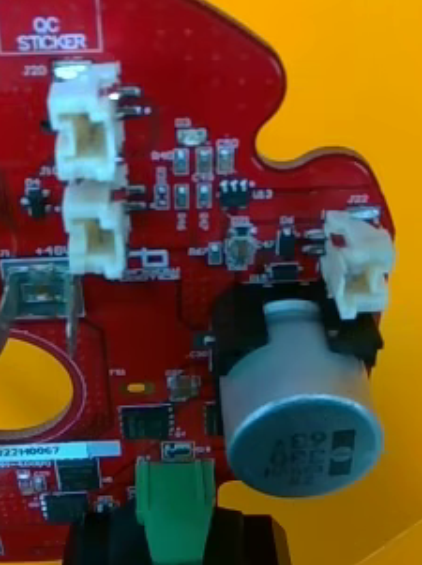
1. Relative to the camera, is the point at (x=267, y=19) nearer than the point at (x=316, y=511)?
yes
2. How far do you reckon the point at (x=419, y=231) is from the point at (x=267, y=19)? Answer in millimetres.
63 millimetres
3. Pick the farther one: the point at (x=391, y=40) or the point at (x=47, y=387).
the point at (x=47, y=387)
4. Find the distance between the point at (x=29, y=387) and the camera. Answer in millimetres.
200 millimetres
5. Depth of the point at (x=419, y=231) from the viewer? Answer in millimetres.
180 millimetres
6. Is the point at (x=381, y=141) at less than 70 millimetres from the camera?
no
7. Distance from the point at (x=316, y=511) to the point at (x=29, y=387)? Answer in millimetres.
88 millimetres
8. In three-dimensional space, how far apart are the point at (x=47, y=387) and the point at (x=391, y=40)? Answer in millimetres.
123 millimetres
